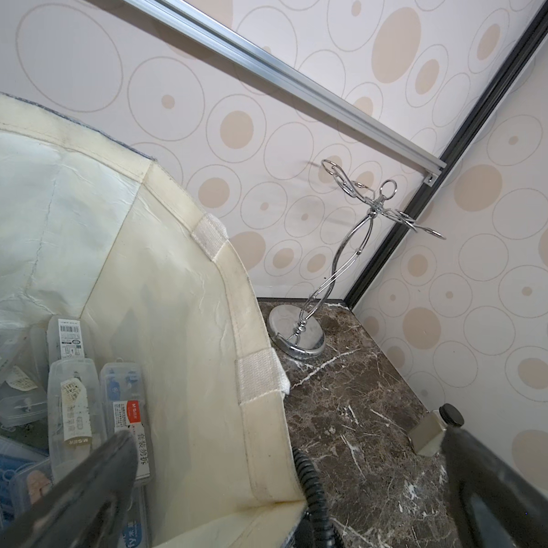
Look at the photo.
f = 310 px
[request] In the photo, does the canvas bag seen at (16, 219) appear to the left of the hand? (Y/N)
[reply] Y.
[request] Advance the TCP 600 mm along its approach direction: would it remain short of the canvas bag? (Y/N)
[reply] N.
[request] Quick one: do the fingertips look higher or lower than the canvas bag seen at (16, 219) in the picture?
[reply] Lower.
